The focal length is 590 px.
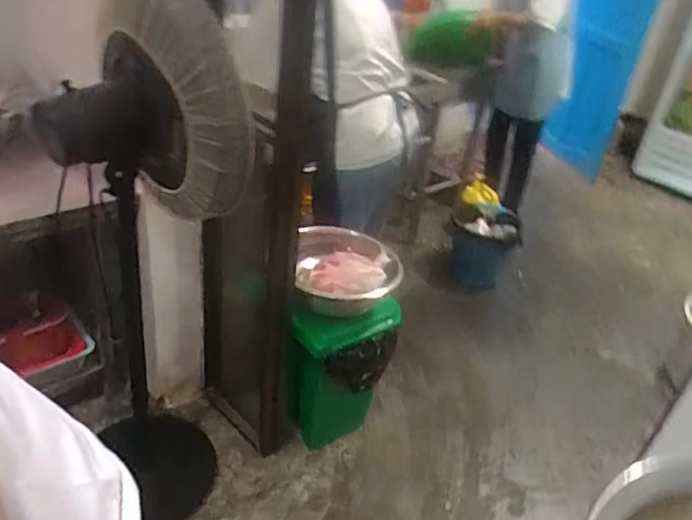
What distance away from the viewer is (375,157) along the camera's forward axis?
1.63 meters

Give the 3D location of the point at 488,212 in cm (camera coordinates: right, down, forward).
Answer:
(55.8, -18.4, 229.7)

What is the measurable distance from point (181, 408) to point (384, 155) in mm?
948

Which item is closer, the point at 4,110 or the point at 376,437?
the point at 4,110

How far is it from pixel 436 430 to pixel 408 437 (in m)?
0.09

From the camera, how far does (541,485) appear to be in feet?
5.56

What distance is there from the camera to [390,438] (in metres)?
1.76

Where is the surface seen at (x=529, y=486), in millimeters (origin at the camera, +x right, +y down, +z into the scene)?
(526, 649, 1685)

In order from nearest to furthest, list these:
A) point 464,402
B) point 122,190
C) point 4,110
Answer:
1. point 122,190
2. point 4,110
3. point 464,402

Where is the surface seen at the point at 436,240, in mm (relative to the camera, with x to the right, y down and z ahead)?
(409, -90, 2664)

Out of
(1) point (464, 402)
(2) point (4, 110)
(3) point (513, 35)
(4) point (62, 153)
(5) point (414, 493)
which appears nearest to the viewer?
(4) point (62, 153)

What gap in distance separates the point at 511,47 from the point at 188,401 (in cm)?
201.7

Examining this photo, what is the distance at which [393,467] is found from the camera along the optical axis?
5.510ft

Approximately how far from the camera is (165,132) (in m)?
1.03

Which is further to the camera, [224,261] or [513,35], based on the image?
[513,35]

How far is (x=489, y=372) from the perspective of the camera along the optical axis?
2.11 metres

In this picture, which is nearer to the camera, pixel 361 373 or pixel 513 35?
pixel 361 373

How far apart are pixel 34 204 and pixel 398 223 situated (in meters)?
1.56

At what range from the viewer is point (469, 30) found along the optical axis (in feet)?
7.14

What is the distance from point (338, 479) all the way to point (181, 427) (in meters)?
0.47

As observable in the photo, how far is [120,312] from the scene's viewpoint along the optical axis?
149.4cm

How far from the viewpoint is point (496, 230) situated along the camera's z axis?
2.35 meters

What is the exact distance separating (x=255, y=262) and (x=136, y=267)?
0.37 meters
